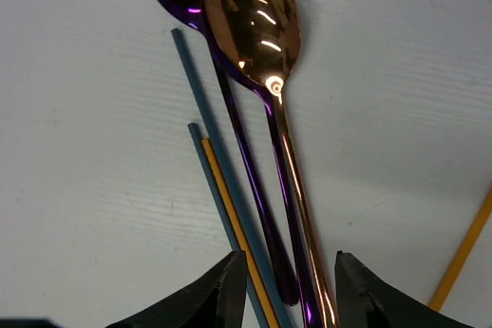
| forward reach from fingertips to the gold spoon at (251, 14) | 7.5 centimeters |
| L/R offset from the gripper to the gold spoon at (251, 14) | 1.6 centimeters to the left |
